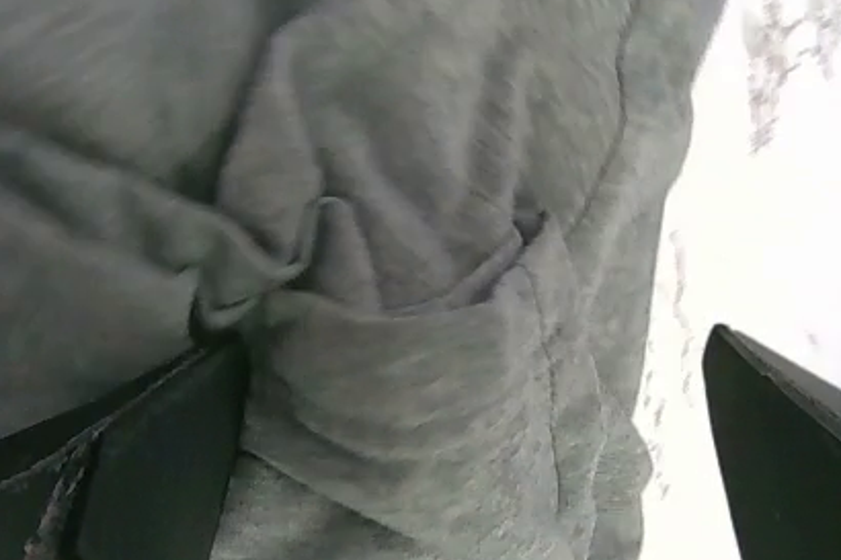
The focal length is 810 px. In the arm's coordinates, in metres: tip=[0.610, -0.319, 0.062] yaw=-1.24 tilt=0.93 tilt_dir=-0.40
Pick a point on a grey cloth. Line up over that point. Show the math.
Grey cloth: pixel (169, 66)
Spot straight below the gripper: (470, 349)
Offset right in the picture ≈ -0.043 m
Offset up in the picture ≈ 0.052 m
Picture right, in the arm's axes = (cos(yaw), sin(yaw)) = (cos(-1.24), sin(-1.24)) = (0.325, -0.946)
Picture up, in the arm's axes = (-sin(yaw), cos(yaw)) = (0.946, 0.325)
Move = offset right × picture right + offset up × picture up = -0.043 × (0.325, -0.946) + 0.052 × (0.946, 0.325) = (0.035, 0.058) m
Goal = tip + move = (0.610, -0.319) + (0.035, 0.058) = (0.645, -0.261) m
Length of the move = √(0.035² + 0.058²) = 0.068 m
Lined up already (within 0.02 m)? 0.068 ≥ 0.02, so no
